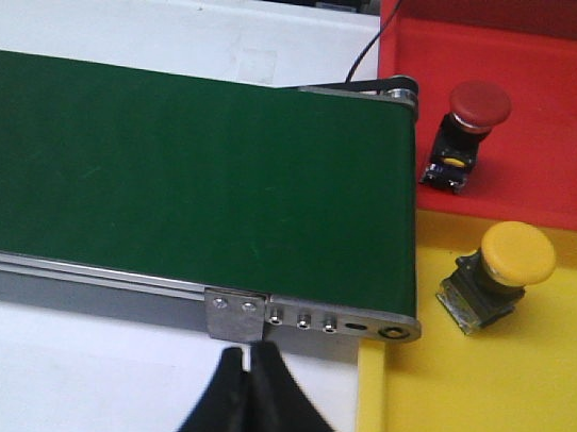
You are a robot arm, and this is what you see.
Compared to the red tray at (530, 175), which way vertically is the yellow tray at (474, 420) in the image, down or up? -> down
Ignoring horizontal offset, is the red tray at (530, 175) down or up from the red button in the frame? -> down
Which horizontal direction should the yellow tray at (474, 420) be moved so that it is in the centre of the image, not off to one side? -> left
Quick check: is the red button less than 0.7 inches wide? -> Nope.
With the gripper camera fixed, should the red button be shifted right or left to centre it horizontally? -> left
